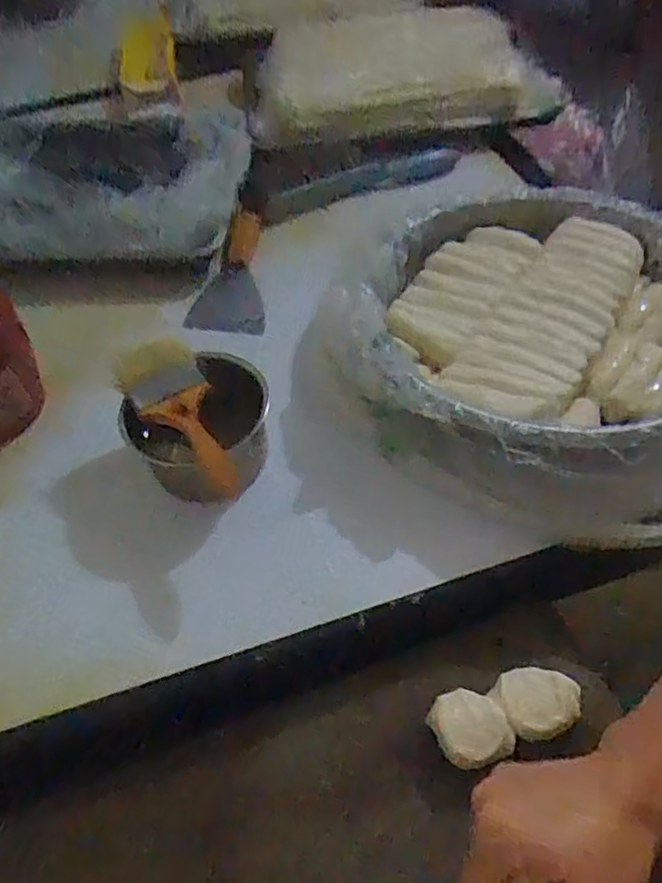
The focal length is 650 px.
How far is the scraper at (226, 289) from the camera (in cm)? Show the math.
Opposite edges: (240, 209), (228, 332)
Real size: about 15.0 cm
Apparent size = sqrt((240 - 228)^2 + (332 - 209)^2) = 124 px
Distance = focal length * real size / apparent size = 650 * 15.0 / 124 = 78.6 cm
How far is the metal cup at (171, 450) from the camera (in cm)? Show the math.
Opposite edges: (119, 427), (267, 427)
Real size: about 13.8 cm
Apparent size = 267 - 119 = 148 px
Distance = focal length * real size / apparent size = 650 * 13.8 / 148 = 60.6 cm
